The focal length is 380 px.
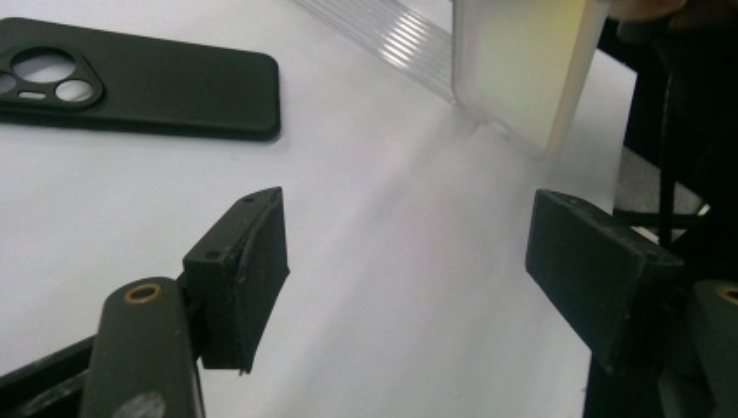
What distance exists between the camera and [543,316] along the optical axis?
9.21 inches

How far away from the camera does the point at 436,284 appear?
224 millimetres

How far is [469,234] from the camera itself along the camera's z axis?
0.821 feet

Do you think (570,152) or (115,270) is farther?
(570,152)

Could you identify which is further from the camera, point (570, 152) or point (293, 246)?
point (570, 152)

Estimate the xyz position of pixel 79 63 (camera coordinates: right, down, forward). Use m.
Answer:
(-0.168, -0.084, 0.217)

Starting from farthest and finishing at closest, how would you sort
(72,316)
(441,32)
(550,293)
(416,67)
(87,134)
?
(441,32) → (416,67) → (87,134) → (72,316) → (550,293)

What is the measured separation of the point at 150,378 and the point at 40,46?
260 millimetres

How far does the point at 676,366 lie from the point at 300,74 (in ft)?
0.892

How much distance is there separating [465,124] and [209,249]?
26.9 cm

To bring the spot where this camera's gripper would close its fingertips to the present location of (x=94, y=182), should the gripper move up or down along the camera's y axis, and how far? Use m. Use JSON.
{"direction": "up", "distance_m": 0.020}

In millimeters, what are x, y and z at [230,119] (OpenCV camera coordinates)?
(-84, -55, 232)

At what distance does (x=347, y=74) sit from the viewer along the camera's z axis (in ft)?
0.973

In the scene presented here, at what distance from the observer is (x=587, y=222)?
0.277ft

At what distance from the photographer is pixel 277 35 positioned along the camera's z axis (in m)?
0.297

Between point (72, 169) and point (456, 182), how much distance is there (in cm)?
23.2

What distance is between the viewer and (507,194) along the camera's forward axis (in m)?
0.279

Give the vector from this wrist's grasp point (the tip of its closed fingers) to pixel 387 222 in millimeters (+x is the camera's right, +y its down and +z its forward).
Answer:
(2, 2, 124)

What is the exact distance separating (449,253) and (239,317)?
7.23 inches

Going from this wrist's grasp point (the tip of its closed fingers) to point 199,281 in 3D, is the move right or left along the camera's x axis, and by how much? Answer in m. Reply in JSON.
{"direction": "left", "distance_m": 0.042}

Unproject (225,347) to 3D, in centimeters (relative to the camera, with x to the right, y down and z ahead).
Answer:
(-2.8, 2.7, 7.3)

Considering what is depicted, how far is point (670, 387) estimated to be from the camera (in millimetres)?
67

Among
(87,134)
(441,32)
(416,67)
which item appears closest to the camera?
(87,134)

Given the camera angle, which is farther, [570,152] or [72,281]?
[570,152]

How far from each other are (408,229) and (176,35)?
8.41 inches

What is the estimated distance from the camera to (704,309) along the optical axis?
0.061 metres

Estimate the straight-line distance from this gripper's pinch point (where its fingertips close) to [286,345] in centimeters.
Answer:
10.6
